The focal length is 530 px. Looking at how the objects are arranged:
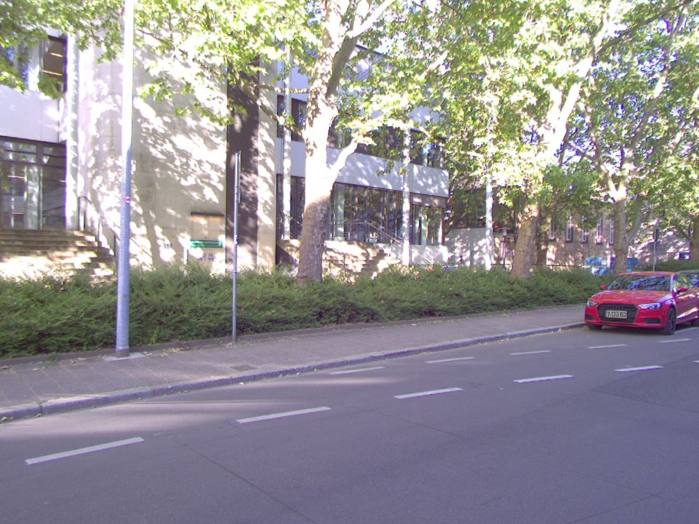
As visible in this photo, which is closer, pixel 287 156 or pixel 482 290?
pixel 482 290

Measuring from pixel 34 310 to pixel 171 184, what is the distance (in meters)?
9.80

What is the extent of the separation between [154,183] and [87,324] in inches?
376

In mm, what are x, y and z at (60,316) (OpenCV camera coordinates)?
(-4260, 772, 7575)

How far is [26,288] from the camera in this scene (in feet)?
26.5

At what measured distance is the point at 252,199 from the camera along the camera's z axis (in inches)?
749

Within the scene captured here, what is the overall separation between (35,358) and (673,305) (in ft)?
42.3

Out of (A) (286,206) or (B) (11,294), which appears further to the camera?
(A) (286,206)

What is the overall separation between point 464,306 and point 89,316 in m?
9.43

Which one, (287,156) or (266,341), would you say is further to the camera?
(287,156)

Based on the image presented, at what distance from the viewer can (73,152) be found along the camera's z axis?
51.3 ft

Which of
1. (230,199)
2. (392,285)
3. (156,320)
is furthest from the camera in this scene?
(230,199)

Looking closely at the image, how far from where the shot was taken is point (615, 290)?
13281 mm

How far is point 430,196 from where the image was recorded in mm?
34197

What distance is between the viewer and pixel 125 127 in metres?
7.66

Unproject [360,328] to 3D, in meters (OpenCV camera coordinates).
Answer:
(0.22, 1.34, 11.15)

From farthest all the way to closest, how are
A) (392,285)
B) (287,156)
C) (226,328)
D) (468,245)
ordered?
(468,245)
(287,156)
(392,285)
(226,328)

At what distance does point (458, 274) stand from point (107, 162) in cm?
1113

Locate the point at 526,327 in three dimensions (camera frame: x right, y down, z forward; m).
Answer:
(4.03, 1.45, 12.61)

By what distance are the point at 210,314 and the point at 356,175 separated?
21.1 m

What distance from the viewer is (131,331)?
821 centimetres

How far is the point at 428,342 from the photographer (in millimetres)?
10139

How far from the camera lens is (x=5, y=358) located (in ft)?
22.4
